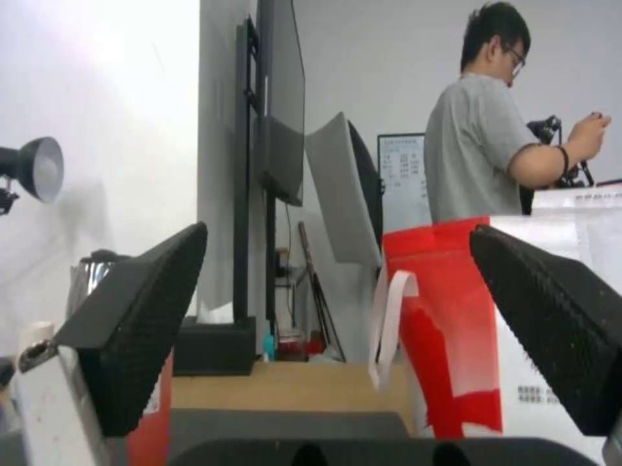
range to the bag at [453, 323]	0.33 metres.
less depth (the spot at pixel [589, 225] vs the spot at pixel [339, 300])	The spot at pixel [589, 225].
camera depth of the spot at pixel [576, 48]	3.12 metres.
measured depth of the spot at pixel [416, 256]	0.37 metres.
